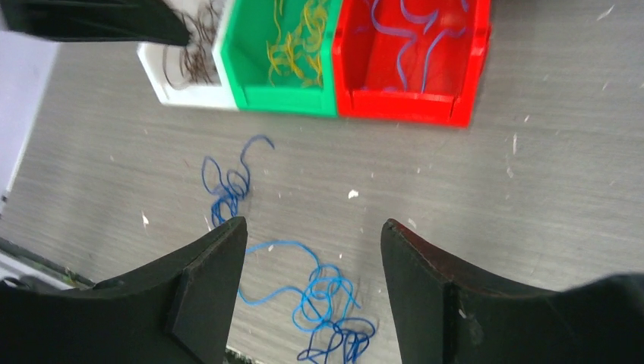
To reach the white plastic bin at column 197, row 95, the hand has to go left.
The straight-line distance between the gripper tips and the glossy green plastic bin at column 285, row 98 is 8.7in.
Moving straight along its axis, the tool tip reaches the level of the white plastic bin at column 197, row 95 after 9.7in.
